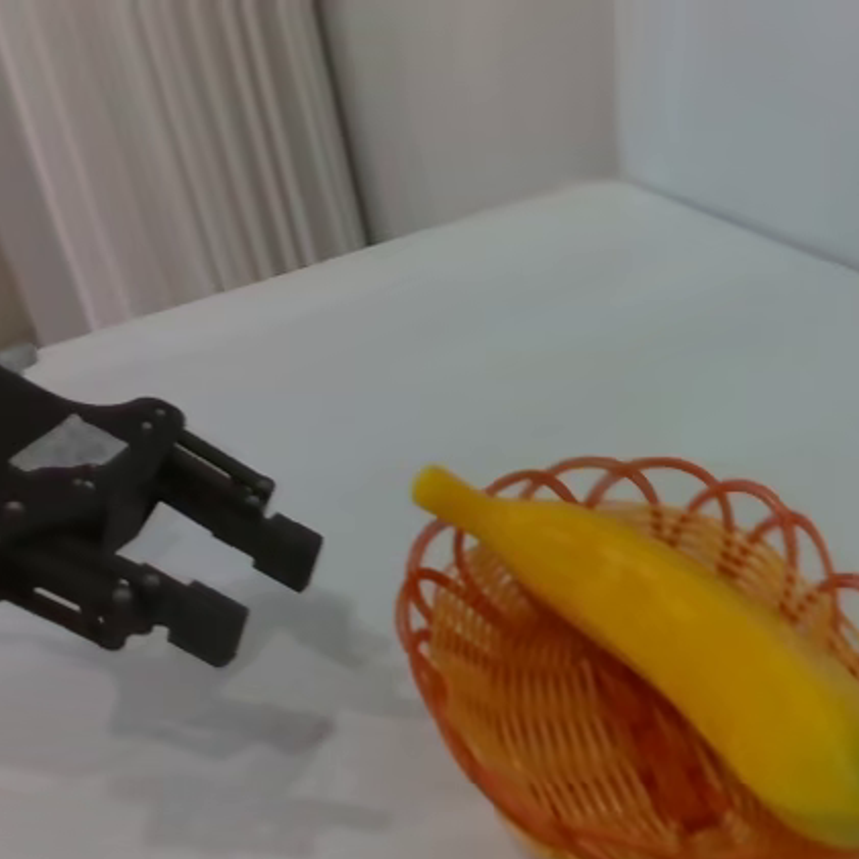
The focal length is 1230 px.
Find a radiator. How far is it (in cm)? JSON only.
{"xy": [182, 121], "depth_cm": 115.3}
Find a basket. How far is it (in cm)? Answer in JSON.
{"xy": [586, 760], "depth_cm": 33.8}
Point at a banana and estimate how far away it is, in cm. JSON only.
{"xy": [794, 725], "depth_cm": 27.4}
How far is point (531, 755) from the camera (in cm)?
34.0
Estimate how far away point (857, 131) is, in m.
0.584
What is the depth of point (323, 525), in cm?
48.0
